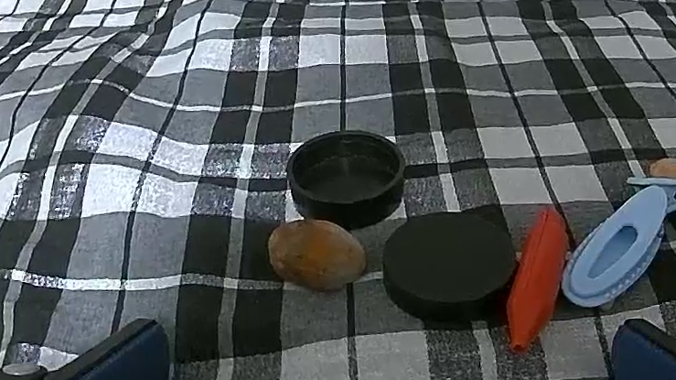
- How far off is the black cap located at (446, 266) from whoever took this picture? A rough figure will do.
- Approx. 7 inches.
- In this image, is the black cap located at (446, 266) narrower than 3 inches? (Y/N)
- Y.
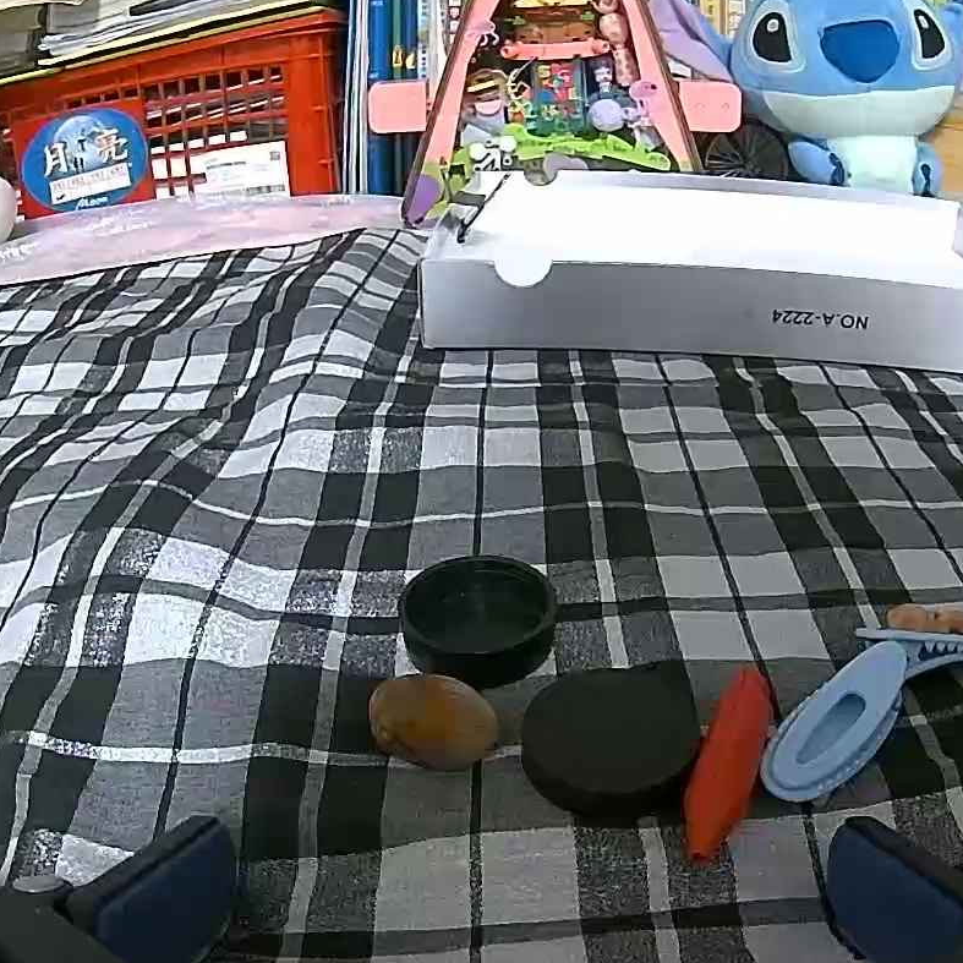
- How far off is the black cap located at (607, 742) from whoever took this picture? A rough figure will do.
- Approx. 7 inches.
